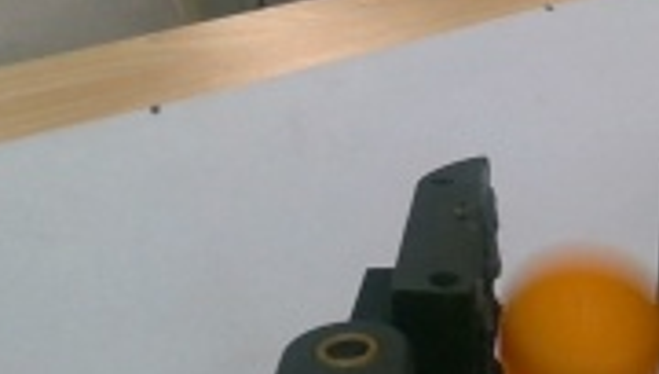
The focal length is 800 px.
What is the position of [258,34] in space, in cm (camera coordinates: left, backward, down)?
(3.6, -45.2, -8.2)

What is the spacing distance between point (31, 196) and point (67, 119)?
8.3cm

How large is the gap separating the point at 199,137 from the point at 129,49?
12.3 cm

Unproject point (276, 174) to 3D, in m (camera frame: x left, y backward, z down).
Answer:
(0.019, -0.326, -0.005)

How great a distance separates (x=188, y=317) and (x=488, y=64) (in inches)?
7.26

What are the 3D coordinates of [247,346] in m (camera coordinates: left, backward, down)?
(0.025, -0.261, 0.051)

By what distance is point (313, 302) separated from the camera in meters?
0.27

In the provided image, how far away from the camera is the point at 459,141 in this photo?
1.077 ft

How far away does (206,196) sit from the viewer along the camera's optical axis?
32.0 centimetres

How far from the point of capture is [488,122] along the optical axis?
1.104 feet

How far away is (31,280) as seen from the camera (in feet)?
0.97

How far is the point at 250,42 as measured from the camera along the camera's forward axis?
0.45 metres

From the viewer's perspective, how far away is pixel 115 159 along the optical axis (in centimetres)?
34.4

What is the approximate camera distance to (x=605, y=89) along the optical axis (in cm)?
34.6

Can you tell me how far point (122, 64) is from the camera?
1.444 ft

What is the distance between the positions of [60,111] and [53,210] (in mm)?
103

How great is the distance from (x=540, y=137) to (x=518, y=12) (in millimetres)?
144
